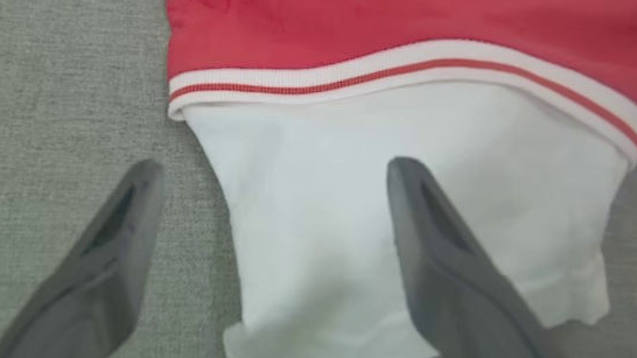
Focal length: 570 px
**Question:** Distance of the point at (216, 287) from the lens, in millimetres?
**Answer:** The depth is 163 millimetres.

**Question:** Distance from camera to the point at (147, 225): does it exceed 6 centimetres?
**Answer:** Yes

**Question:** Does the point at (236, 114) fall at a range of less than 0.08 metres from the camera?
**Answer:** No

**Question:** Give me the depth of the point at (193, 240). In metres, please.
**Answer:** About 0.168 metres from the camera.

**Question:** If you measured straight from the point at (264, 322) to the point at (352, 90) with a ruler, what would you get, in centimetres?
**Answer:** It comes to 7.7 centimetres.

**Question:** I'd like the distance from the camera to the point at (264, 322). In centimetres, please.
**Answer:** It's about 14.3 centimetres away.

